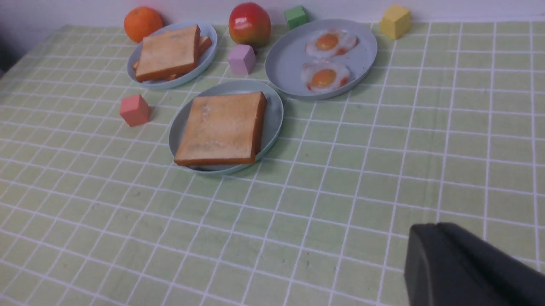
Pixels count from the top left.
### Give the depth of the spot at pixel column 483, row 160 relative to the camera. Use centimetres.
46.7 cm.

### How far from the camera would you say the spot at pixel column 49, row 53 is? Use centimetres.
92.1 cm.

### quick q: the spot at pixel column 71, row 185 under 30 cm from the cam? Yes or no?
No.

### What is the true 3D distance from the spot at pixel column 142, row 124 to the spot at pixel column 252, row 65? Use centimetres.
21.8 cm.

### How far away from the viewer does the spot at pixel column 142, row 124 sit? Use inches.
26.5 in.

